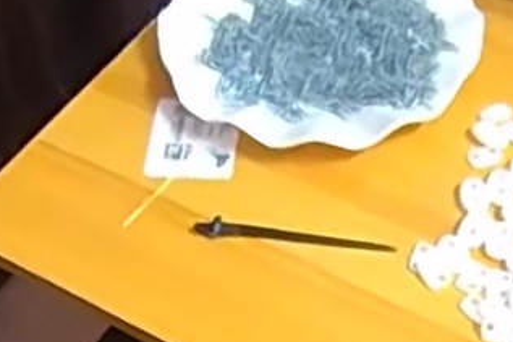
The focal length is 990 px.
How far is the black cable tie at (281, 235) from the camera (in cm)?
51.9
